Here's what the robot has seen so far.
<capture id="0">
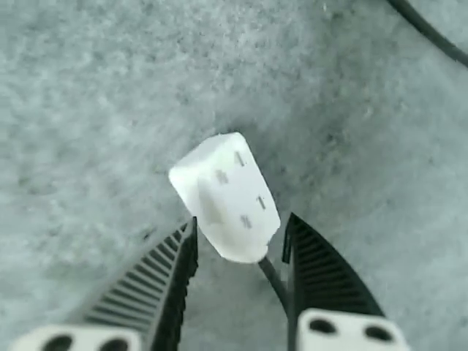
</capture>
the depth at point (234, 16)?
13.8 centimetres
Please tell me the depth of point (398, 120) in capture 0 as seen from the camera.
16.1 centimetres
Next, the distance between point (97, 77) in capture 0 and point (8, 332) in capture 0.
12.1 centimetres
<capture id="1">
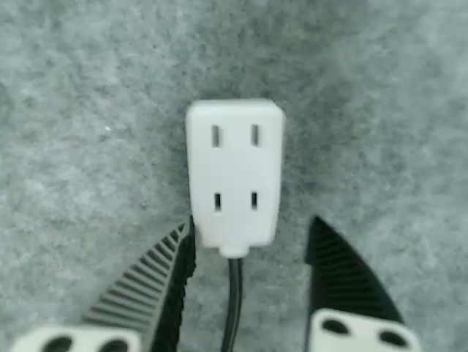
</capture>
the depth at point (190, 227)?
11.6 centimetres
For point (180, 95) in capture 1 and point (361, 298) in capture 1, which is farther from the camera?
Point (180, 95) in capture 1
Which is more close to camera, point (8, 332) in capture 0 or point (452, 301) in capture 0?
Point (8, 332) in capture 0
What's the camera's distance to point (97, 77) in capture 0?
13.3 centimetres
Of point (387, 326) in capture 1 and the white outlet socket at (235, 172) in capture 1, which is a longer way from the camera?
The white outlet socket at (235, 172) in capture 1
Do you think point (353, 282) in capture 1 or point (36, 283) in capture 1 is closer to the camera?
Point (353, 282) in capture 1
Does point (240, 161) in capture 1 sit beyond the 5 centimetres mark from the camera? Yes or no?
Yes
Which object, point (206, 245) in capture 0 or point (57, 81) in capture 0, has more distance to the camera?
Point (206, 245) in capture 0
